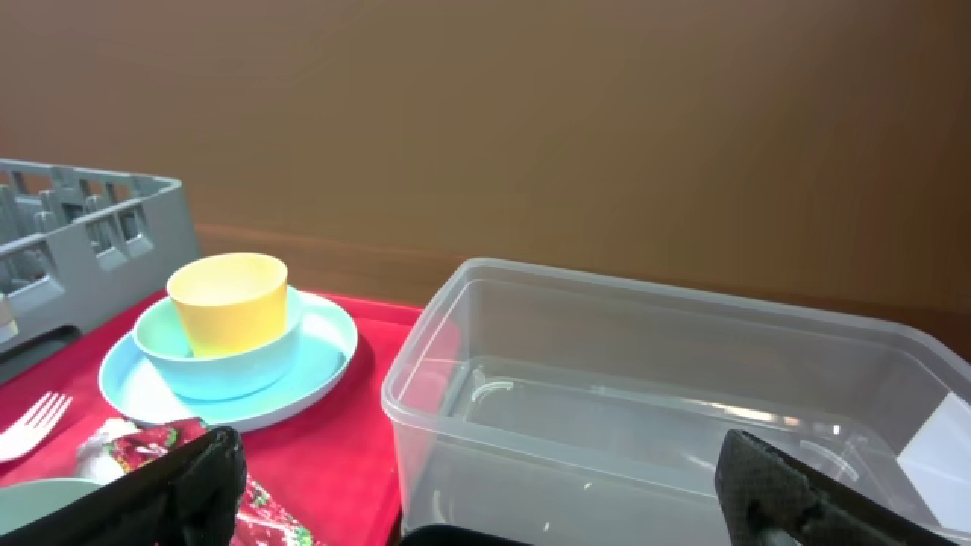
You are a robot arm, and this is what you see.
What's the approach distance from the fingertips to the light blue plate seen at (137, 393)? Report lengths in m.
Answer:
0.209
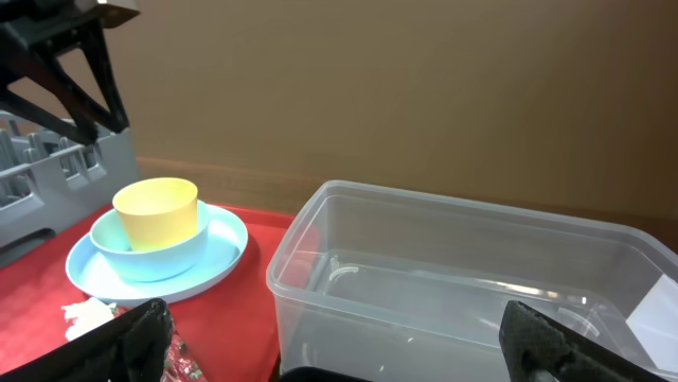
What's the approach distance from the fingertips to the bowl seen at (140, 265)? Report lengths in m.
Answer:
0.192
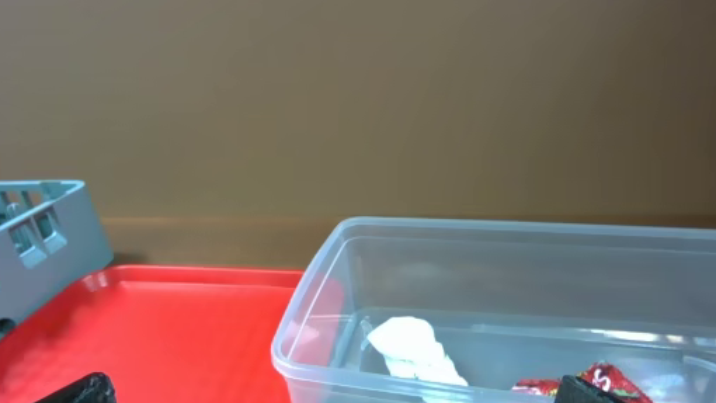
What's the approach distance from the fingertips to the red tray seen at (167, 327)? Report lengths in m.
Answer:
0.279
